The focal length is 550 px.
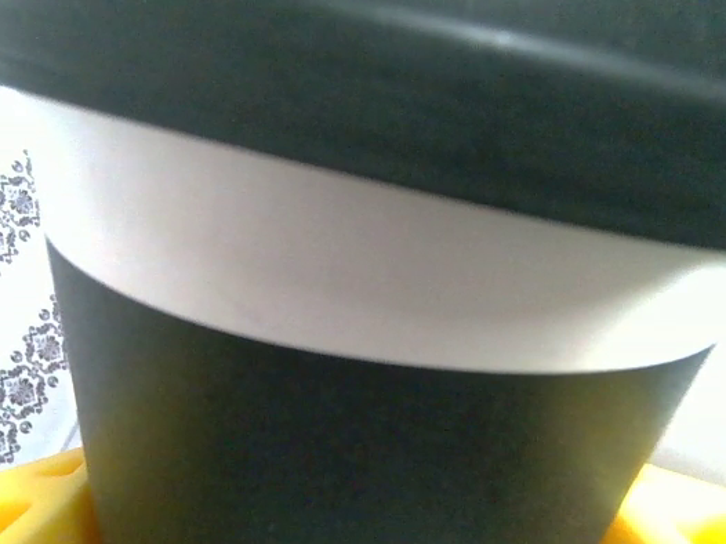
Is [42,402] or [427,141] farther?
[42,402]

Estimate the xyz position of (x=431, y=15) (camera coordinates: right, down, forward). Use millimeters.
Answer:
(5, -17, 37)

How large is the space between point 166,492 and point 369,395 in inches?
0.99

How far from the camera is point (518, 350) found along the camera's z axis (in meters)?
0.047

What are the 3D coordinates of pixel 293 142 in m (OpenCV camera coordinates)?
(-0.005, -0.009, 0.040)

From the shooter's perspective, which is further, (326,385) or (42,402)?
(42,402)

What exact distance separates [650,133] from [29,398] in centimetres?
71.4

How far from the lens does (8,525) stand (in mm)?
68

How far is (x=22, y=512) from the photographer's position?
0.068m

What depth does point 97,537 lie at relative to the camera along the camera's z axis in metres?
0.073

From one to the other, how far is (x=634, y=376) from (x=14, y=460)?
70.1cm

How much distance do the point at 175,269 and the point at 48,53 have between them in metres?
0.019

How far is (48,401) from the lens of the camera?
62.6 centimetres

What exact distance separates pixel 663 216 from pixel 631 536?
0.044 m

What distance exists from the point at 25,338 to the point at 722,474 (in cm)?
68.0

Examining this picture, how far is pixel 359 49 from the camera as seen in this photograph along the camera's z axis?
0.037m

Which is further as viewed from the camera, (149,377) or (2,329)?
(2,329)

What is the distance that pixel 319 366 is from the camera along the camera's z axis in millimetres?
47

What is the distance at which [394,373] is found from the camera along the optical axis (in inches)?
1.87

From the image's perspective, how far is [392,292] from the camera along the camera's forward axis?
45 mm

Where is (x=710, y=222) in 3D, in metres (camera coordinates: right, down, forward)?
(0.027, -0.004, 0.043)
